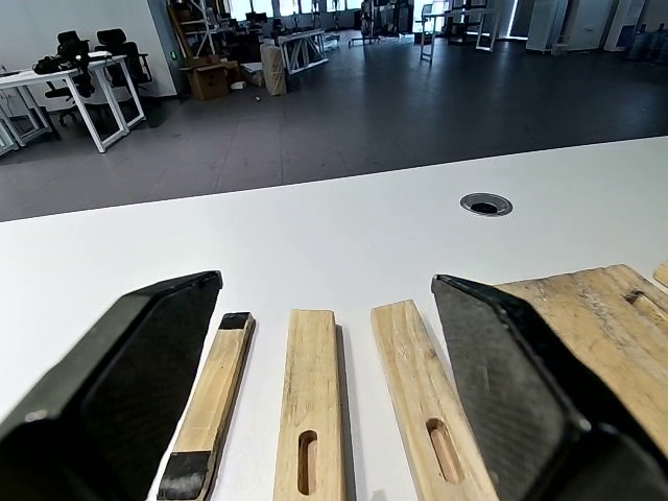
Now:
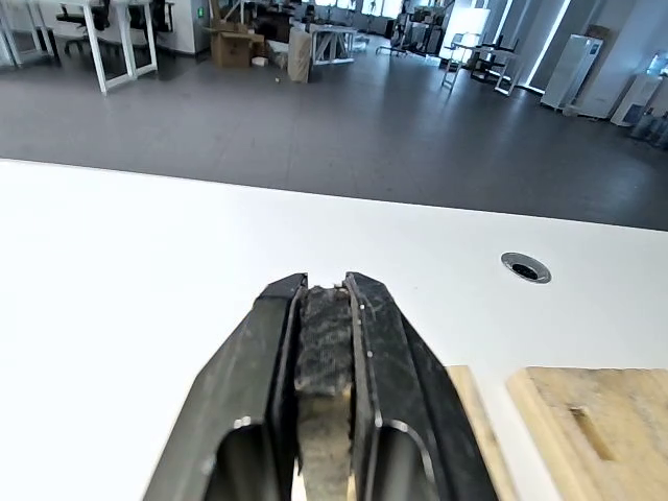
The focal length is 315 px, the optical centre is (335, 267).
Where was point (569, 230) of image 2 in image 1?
[536, 159]
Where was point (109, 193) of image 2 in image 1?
[88, 229]
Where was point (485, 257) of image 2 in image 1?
[447, 203]
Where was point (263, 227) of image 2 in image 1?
[226, 225]
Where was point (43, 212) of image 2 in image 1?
[33, 257]
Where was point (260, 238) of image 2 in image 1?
[223, 235]
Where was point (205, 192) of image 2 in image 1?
[172, 208]
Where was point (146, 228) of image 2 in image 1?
[120, 249]
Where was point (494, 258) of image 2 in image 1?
[454, 203]
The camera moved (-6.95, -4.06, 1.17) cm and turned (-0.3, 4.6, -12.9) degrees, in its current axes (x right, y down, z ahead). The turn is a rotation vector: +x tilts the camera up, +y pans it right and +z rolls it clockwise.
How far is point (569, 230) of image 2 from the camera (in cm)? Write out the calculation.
In image 1: (536, 159)
Lens distortion: small
Corrected for the turn = (536, 159) rotated by (0.3, -4.6, 12.9) degrees = (520, 205)
Shift in x = 520 − 569 = -49 px
Pixels from centre = 520 − 335 = 185 px
Depth = (focal length × move right − pixels from centre × move ahead) / shift = (315 × (-6.95) − 185 × 1.17) / (-49) = (-2189.25 − 216.45) / (-49) = -2405.7 / (-49) = 49.1 cm
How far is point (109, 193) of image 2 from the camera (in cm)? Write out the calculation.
In image 1: (88, 229)
Lens distortion: small
Corrected for the turn = (88, 229) rotated by (0.3, -4.6, 12.9) degrees = (61, 164)
Shift in x = 61 − 109 = -48 px
Pixels from centre = 61 − 335 = -274 px
Depth = (focal length × move right − pixels from centre × move ahead) / shift = (315 × (-6.95) − (-274) × 1.17) / (-48) = (-2189.25 − (-320.58)) / (-48) = -1868.67 / (-48) = 38.9 cm
